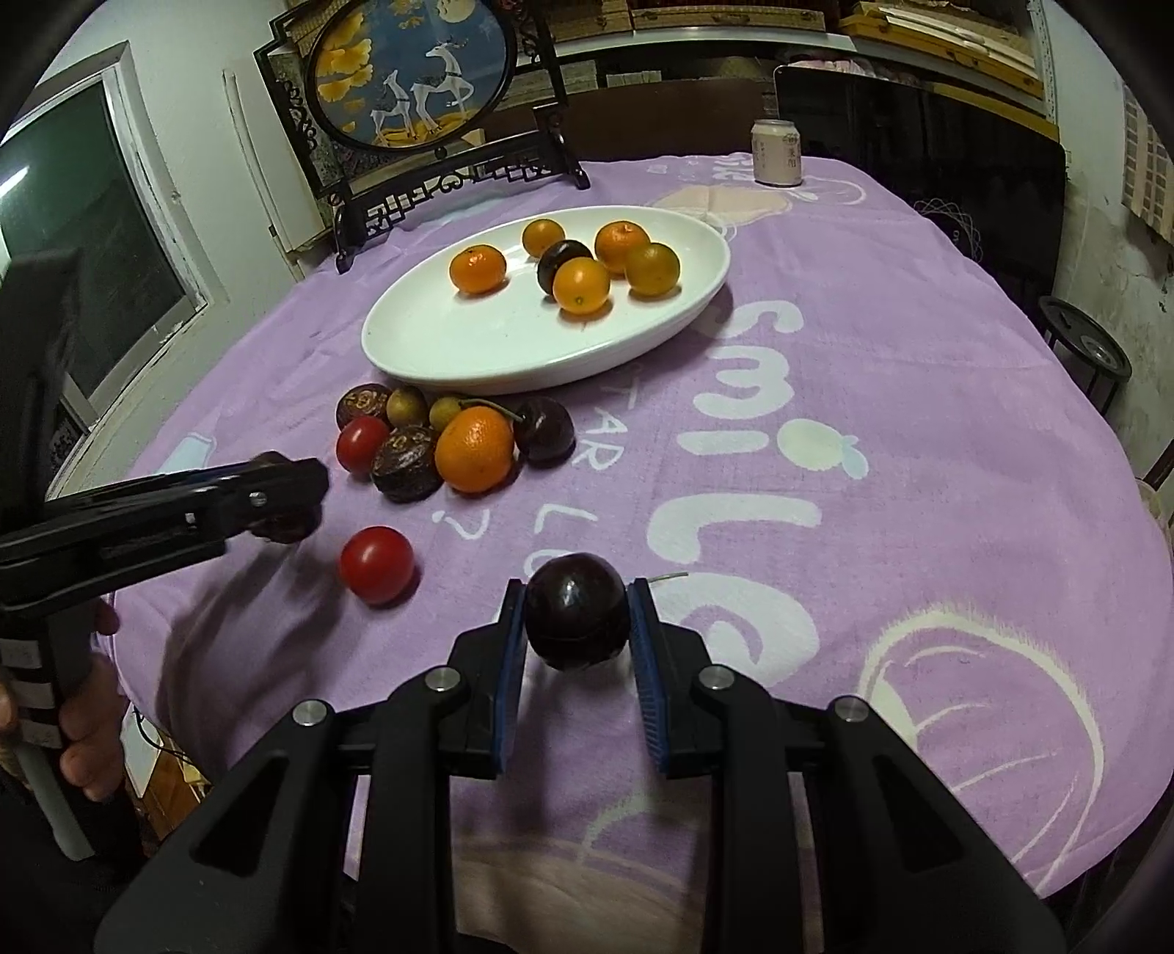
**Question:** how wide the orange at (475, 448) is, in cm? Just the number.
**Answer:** 3.5

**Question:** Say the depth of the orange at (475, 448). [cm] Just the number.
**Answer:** 18.7

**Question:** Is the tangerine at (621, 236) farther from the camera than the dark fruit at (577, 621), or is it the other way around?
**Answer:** tangerine

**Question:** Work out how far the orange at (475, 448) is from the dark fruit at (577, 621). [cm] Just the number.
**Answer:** 10.7

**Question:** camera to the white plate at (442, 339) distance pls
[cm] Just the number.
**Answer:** 29.4

